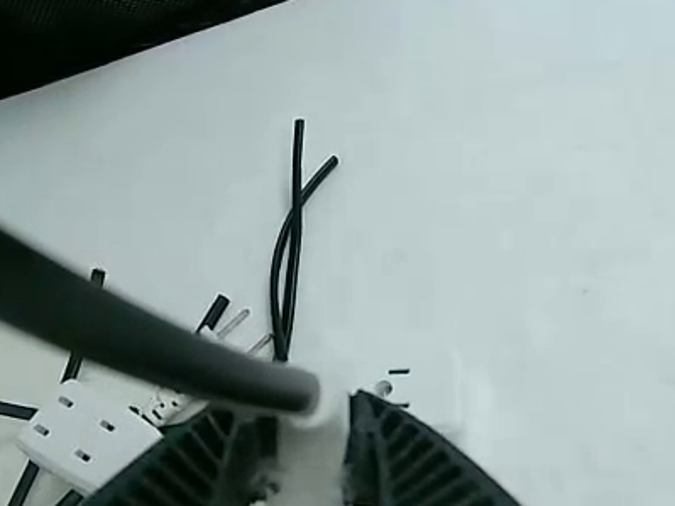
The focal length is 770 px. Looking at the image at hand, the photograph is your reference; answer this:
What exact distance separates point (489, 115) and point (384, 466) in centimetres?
24.2

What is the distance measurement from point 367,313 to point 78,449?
11.0 cm

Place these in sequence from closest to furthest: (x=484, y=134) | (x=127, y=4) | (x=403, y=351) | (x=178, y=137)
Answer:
(x=403, y=351) < (x=484, y=134) < (x=178, y=137) < (x=127, y=4)

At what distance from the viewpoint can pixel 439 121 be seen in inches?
13.17

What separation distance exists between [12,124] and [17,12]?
0.098m

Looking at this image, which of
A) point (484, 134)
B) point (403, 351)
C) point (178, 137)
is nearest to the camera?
point (403, 351)

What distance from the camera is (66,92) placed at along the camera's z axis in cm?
44.5

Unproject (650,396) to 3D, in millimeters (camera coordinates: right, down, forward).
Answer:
(95, 44, 236)

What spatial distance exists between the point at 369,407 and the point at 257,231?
20.8 centimetres

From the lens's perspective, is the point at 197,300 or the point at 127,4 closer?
the point at 197,300

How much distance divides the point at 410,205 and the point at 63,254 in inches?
6.57

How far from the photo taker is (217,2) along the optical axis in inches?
20.35

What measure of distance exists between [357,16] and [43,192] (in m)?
0.185

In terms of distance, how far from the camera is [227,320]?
30.2cm

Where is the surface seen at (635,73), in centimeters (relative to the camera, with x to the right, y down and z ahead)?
(11.9, -7.2, 31.7)

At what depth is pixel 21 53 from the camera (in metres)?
0.525

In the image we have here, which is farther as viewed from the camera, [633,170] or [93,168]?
[93,168]

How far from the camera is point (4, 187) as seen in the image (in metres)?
0.409

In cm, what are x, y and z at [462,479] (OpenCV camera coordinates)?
(1.7, 3.1, 10.4)

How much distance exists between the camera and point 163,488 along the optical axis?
102 millimetres

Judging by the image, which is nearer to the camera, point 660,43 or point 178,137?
point 660,43

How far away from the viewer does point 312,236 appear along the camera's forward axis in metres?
0.316

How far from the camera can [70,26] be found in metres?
0.508
